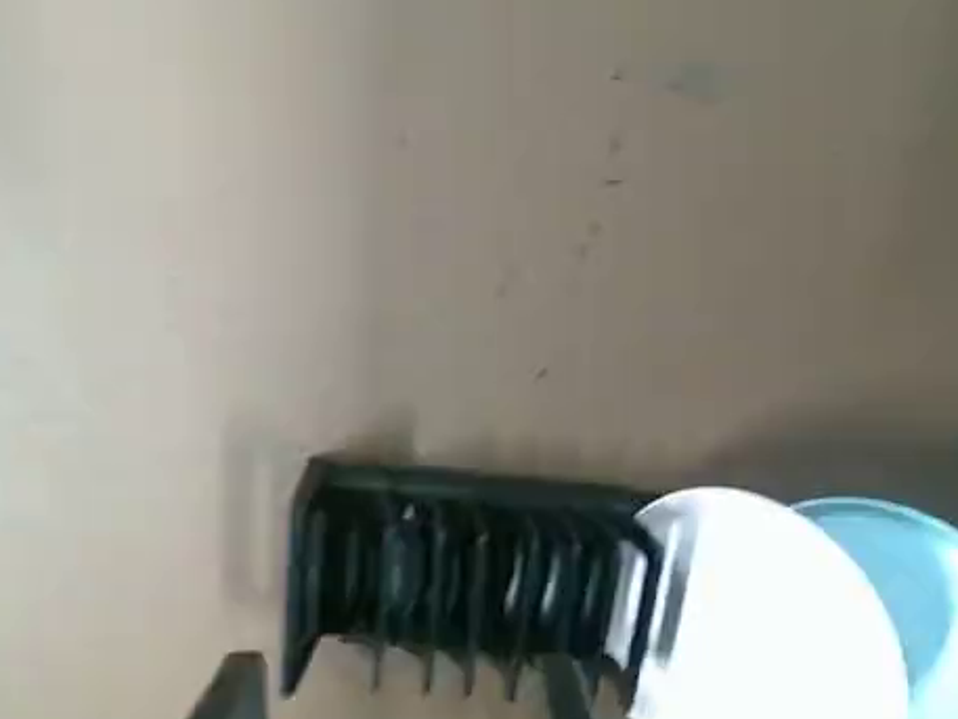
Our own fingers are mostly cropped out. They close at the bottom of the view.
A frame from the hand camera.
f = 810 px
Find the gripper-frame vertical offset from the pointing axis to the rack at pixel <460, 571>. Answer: The up/down move of the end effector in its own frame that lines it up with the rack at pixel <460, 571> is 8 cm down.
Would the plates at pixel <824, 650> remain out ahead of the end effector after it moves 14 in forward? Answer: Nope
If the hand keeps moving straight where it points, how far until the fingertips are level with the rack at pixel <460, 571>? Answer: Roughly 32 cm.
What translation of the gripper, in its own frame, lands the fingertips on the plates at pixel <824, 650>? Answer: Shift 21 cm right, 12 cm down and 28 cm forward.
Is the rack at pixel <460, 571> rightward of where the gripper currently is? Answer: Yep
